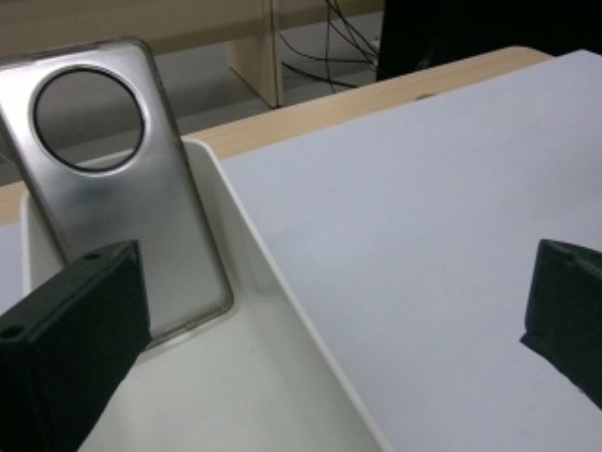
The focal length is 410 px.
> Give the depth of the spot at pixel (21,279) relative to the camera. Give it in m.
0.290 meters
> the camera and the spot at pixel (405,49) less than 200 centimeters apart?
yes
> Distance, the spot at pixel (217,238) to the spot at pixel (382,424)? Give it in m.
0.146 meters
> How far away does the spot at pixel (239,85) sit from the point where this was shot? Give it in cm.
200.5 centimeters
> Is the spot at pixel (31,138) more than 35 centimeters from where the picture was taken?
no
